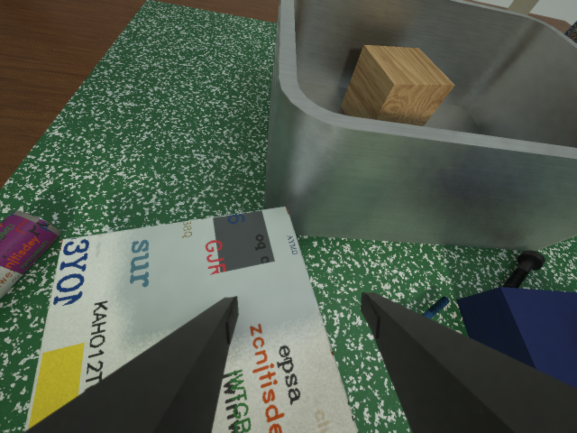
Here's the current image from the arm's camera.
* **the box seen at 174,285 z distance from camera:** 8.5cm
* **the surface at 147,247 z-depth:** 9.1cm
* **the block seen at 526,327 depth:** 10.1cm
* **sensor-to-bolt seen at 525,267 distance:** 14.0cm
